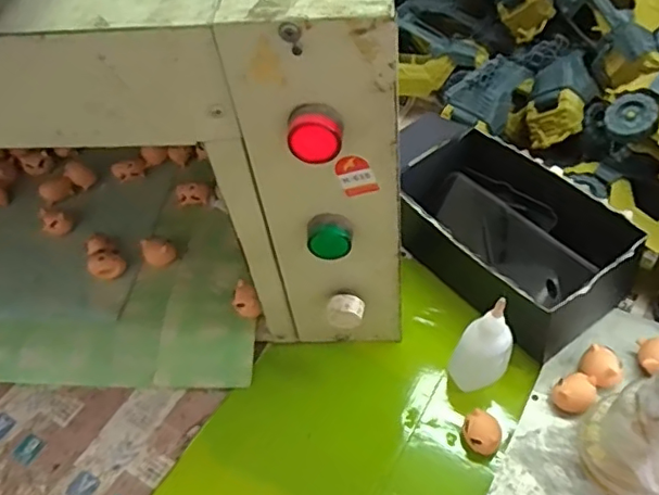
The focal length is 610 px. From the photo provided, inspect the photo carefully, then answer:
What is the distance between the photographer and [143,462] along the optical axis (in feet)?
1.481

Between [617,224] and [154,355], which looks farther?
[154,355]

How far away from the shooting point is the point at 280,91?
0.306 m

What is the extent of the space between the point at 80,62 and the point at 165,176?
337mm

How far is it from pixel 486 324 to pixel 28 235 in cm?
44.0

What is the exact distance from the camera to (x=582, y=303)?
0.451m

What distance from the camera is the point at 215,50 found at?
29.4 cm

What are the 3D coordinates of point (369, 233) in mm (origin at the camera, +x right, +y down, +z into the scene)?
(26, -8, 387)

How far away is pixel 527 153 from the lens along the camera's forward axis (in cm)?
49.8

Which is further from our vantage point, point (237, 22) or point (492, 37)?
point (492, 37)

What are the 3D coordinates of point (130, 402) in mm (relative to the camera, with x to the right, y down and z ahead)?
(-157, 123, 481)

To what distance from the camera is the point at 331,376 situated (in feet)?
1.565

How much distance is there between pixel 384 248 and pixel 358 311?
5.3cm

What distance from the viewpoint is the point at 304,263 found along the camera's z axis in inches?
16.09

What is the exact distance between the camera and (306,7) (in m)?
0.282

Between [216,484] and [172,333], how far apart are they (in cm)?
13.1

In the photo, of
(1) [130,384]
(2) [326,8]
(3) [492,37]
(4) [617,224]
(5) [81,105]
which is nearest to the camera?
(2) [326,8]

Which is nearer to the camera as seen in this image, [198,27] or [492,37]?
[198,27]

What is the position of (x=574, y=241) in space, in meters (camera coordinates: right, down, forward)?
(0.190, -0.004, 0.470)

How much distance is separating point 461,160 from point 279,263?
21.9cm

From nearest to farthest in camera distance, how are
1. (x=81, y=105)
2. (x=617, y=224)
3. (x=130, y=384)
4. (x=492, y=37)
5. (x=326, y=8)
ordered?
1. (x=326, y=8)
2. (x=81, y=105)
3. (x=617, y=224)
4. (x=130, y=384)
5. (x=492, y=37)

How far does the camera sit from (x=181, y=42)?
11.50 inches

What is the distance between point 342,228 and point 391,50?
4.72 inches
